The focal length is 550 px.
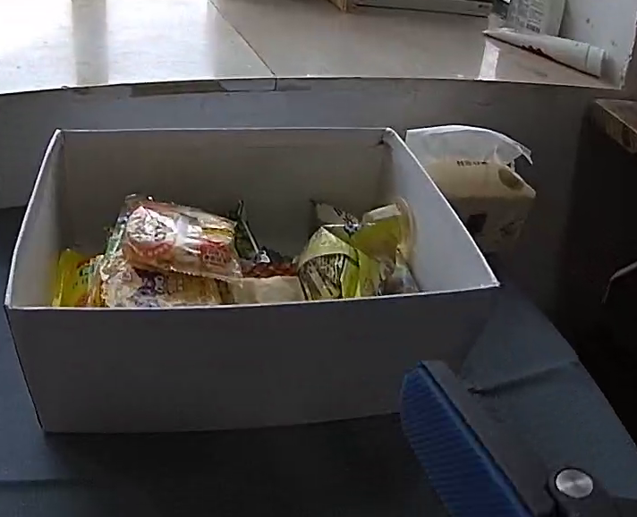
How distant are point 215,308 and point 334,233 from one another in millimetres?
136

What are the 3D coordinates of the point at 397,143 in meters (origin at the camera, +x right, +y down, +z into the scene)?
(0.071, -0.097, 0.466)

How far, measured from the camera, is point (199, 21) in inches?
25.22

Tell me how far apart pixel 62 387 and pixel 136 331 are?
2.77 inches

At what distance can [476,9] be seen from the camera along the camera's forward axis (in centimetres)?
88.9

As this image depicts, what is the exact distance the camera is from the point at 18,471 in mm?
294

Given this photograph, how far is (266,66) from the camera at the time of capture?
1.770ft

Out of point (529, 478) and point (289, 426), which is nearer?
point (529, 478)

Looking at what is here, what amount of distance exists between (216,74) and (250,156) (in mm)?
109

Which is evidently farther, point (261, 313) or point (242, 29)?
point (242, 29)

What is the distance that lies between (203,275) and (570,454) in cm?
31.0

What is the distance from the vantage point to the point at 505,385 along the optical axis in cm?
42.4

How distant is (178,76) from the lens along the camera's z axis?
48.6 centimetres

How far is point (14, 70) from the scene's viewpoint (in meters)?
0.461

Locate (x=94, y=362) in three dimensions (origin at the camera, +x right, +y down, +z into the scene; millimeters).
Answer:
(-122, 60, 284)

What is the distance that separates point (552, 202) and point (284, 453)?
2.022 feet

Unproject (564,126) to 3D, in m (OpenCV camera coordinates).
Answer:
(0.353, -0.170, 0.703)

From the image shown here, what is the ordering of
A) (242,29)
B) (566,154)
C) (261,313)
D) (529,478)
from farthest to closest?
(566,154)
(242,29)
(261,313)
(529,478)

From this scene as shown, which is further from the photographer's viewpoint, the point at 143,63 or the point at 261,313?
the point at 143,63

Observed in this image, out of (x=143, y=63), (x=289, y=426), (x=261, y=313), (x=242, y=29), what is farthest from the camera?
(x=242, y=29)

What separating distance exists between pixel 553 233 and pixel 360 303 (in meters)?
0.650

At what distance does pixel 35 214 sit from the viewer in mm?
318

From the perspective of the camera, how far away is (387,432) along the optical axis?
37.7cm
